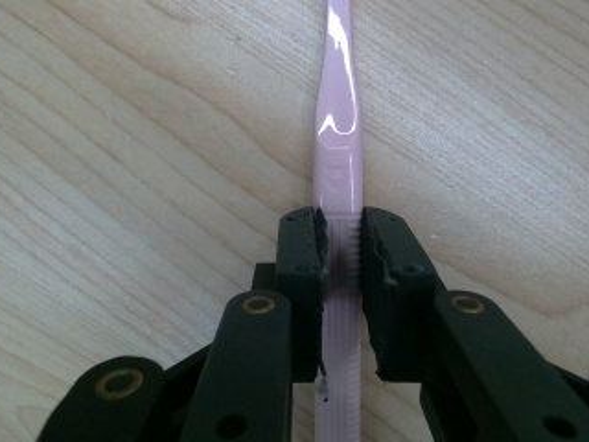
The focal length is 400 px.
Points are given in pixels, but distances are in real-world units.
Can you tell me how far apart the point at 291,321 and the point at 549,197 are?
80mm

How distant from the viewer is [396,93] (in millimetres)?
104

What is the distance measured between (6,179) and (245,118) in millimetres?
74

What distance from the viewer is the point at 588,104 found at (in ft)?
0.324

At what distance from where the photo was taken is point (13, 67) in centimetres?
11.5

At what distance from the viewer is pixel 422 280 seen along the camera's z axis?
70 millimetres

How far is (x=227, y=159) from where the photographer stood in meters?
0.111

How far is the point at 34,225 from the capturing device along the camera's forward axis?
0.120m

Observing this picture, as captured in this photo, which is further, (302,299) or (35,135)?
(35,135)

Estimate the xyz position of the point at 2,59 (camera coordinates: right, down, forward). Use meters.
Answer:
(-0.083, -0.046, 0.115)

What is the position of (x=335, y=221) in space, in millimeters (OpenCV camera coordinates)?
(9, 0, 91)

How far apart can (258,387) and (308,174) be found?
0.209 ft

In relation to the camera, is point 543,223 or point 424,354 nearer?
point 424,354

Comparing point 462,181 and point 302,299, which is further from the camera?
point 462,181

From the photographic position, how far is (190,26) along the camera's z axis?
108mm

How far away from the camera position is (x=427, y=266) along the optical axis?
0.236ft

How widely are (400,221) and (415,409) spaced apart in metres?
0.061

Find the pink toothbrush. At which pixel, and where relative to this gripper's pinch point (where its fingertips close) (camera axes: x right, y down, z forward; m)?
[339, 139], offset (-0.002, -0.026, -0.018)
